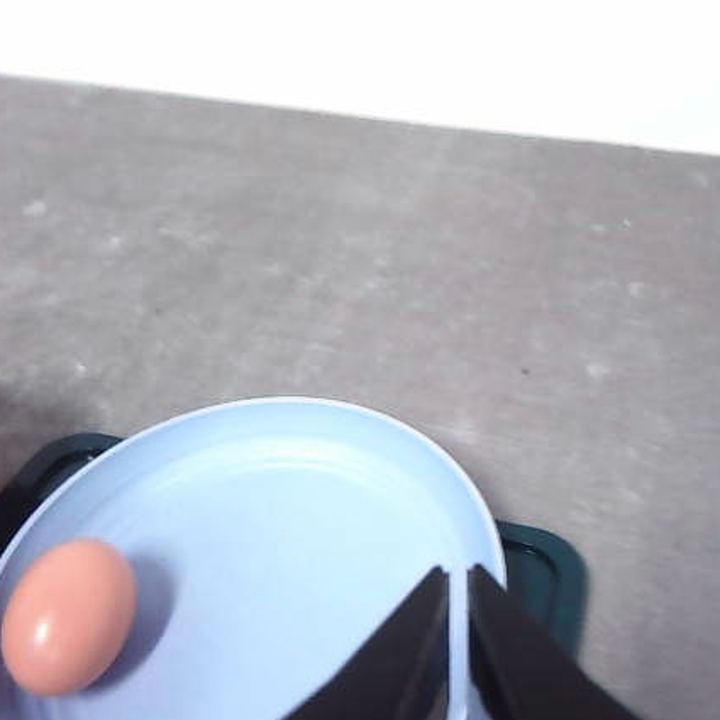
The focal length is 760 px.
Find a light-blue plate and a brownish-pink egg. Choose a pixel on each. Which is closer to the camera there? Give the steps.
Light-blue plate: pixel (276, 524), depth ≈ 34.0 cm
Brownish-pink egg: pixel (70, 614), depth ≈ 27.2 cm
Compare the depths: 27.2 < 34.0
Closer to the camera: brownish-pink egg
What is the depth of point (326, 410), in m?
0.358
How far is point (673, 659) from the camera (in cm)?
30.7
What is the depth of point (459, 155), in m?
0.610
